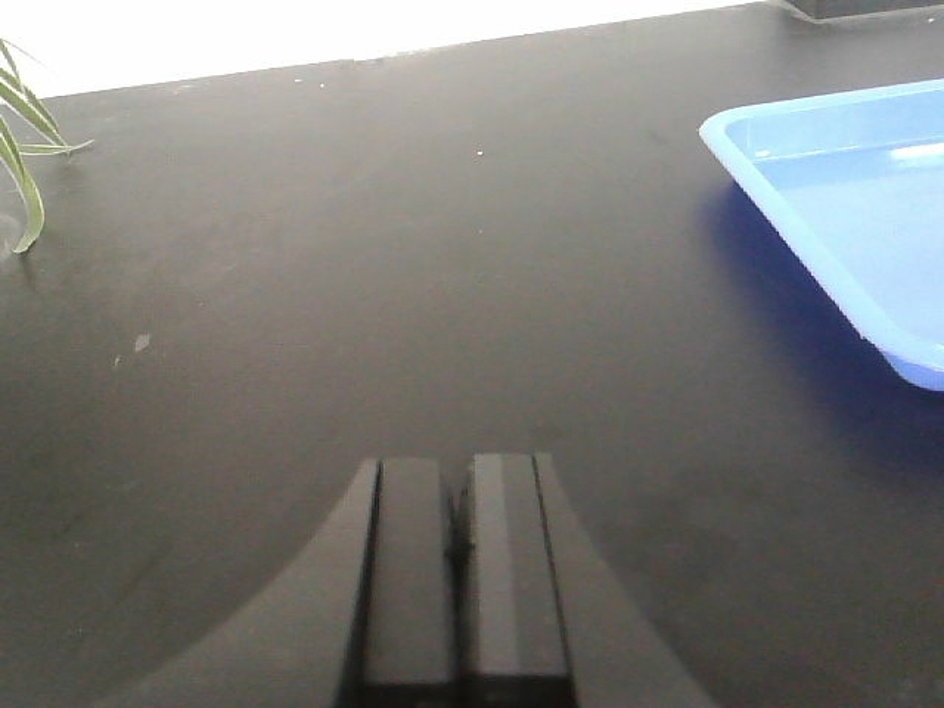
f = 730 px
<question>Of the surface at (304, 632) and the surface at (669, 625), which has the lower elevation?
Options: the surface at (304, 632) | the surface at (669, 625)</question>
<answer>the surface at (669, 625)</answer>
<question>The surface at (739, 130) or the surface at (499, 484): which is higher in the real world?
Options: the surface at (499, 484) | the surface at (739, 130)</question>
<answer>the surface at (499, 484)</answer>
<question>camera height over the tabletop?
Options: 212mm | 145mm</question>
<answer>212mm</answer>
